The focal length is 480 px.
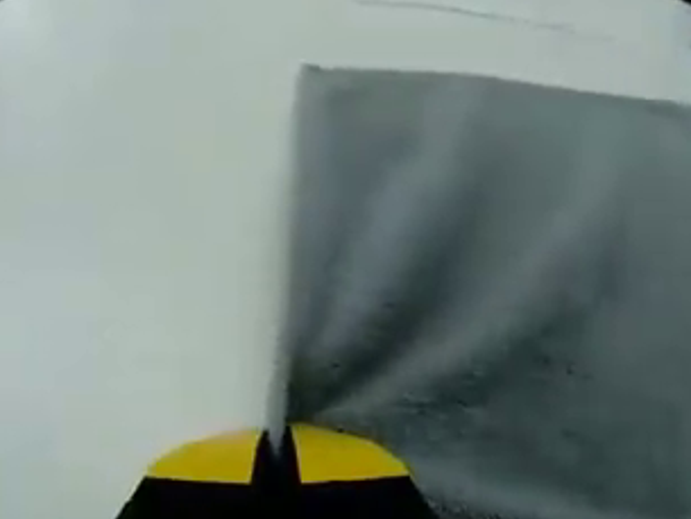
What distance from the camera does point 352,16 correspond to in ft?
1.298

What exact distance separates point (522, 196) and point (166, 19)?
0.351 metres

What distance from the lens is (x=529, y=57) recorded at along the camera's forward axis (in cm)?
36.4

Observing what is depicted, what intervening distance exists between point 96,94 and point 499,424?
29.1 cm

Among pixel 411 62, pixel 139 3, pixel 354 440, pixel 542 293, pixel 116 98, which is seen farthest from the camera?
pixel 139 3

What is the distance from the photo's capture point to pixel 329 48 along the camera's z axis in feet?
1.094

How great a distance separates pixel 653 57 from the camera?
45.1cm

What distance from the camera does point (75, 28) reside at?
1.207ft

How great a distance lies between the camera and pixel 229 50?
1.053 ft

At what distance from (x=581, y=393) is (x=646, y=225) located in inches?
4.23

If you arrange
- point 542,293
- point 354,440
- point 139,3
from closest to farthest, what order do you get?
point 354,440
point 542,293
point 139,3

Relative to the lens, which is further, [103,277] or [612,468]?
[103,277]

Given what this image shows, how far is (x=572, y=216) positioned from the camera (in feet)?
0.634

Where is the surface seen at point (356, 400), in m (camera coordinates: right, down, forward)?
(0.004, 0.039, 0.131)

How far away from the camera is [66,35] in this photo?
1.159 feet

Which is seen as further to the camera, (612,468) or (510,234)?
(510,234)

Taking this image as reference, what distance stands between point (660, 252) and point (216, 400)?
0.195 metres

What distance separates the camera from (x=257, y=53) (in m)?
0.320

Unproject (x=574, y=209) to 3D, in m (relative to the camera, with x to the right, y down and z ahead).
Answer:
(0.103, -0.020, 0.197)

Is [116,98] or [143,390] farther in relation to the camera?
[116,98]

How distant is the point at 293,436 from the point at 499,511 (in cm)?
5.8

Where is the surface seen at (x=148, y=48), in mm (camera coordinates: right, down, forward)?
(-148, -163, 322)

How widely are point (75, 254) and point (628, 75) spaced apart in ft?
1.536
